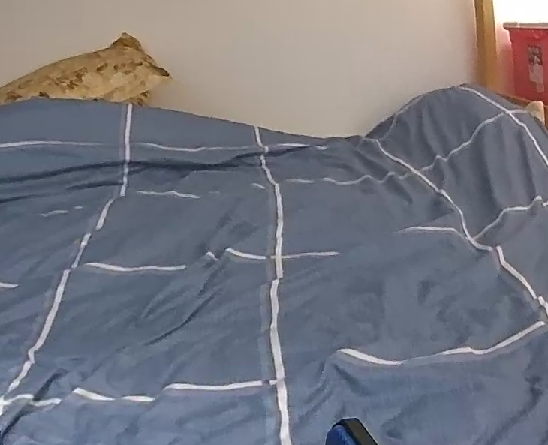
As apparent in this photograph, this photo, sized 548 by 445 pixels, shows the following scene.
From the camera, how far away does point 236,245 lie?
68.1 centimetres

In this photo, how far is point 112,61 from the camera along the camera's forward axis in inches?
41.23

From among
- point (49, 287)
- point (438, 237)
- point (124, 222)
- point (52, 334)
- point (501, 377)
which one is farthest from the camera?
point (124, 222)

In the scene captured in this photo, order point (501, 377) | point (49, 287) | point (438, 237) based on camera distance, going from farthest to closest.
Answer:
1. point (438, 237)
2. point (49, 287)
3. point (501, 377)

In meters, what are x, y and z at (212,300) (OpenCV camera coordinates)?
(-0.075, 0.096, 0.562)

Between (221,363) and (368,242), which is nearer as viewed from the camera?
(221,363)

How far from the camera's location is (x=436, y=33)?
1333 millimetres

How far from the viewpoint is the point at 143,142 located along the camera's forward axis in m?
1.018

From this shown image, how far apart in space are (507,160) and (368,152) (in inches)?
14.12

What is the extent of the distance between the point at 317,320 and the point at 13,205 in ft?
2.275

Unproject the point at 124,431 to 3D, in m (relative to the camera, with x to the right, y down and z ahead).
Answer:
(-0.124, 0.180, 0.354)

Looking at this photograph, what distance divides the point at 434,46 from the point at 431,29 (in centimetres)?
5.6

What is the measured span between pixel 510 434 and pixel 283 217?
515 millimetres

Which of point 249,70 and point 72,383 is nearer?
point 72,383

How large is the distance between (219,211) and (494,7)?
1.190m

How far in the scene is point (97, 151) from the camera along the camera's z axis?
0.964 meters

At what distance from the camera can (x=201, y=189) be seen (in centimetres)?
90.2

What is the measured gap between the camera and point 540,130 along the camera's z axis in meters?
0.967

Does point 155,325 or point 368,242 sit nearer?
point 155,325

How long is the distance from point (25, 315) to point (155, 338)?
18.8cm

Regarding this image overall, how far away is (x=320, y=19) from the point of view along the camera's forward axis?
1301mm

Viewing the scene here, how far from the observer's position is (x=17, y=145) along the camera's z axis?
2.962ft

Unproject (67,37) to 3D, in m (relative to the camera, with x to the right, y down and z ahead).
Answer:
(-0.595, -0.597, 1.251)
